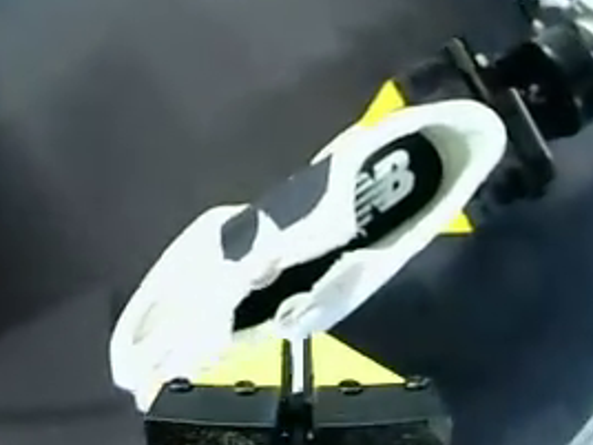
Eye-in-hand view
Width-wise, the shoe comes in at 9 cm.
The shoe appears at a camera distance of 25 cm.
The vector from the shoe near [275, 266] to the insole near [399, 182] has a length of 11 cm.
